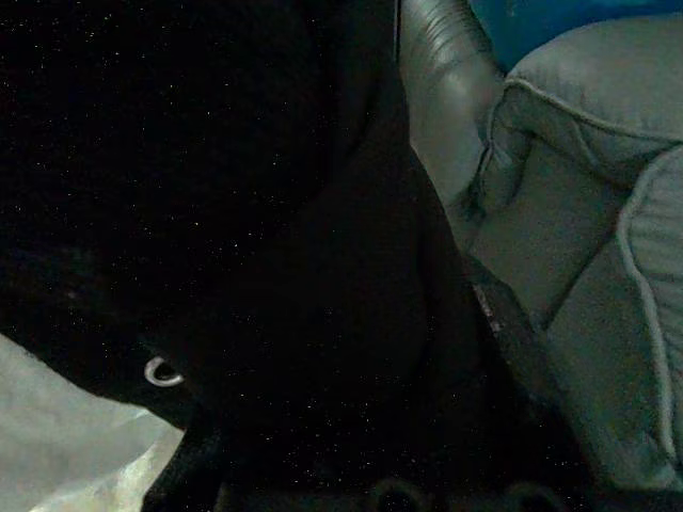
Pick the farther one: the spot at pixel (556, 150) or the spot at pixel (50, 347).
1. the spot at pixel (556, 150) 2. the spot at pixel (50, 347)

1. the spot at pixel (556, 150)

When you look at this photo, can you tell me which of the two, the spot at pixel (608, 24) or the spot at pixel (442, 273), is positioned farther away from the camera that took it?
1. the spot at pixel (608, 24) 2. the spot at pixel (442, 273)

1. the spot at pixel (608, 24)

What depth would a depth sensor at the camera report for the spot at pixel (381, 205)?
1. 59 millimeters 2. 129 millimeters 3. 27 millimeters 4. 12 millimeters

1. 59 millimeters

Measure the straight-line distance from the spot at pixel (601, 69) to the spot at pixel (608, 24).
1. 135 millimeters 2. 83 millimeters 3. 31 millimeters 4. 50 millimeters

2. 83 millimeters

